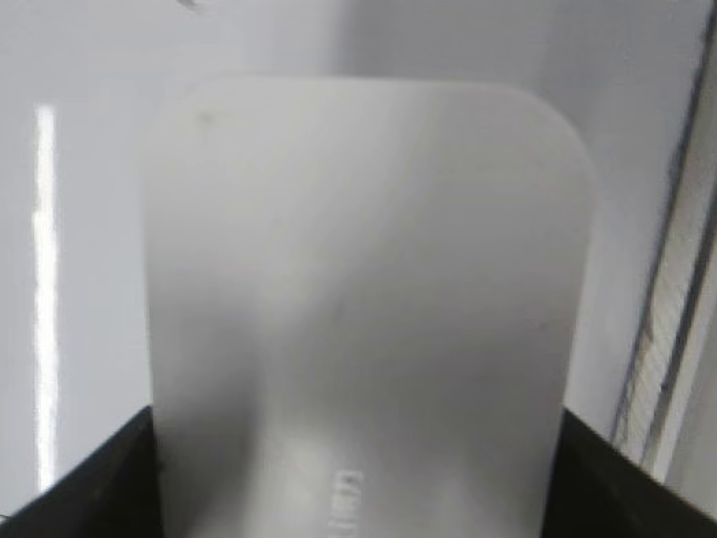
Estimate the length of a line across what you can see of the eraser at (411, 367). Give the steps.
Physical size ≈ 6.0 cm
Opposite edges: (152, 367), (567, 367)
Size in the image = 567 − 152 = 415 px
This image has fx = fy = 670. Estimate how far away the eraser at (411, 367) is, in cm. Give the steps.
Distance from the camera = focal length × physical size ÷ size in the image = 670 × 6.0 ÷ 415 = 9.7 cm
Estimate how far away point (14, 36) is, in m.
0.207
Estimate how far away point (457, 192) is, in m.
0.089
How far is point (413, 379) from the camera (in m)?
0.096
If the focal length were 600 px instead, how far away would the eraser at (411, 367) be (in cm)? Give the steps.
Distance from the camera = focal length × physical size ÷ size in the image = 600 × 6.0 ÷ 415 = 8.7 cm
